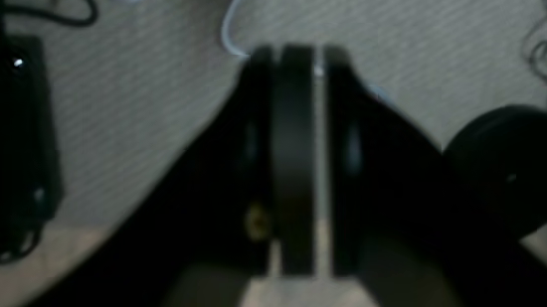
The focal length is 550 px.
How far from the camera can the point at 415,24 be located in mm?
446

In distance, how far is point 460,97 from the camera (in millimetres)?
485

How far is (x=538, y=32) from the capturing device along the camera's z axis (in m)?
0.467

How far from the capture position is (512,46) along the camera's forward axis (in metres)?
0.470

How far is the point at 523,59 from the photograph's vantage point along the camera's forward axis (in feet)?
1.565

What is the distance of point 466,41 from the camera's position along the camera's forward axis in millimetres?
460
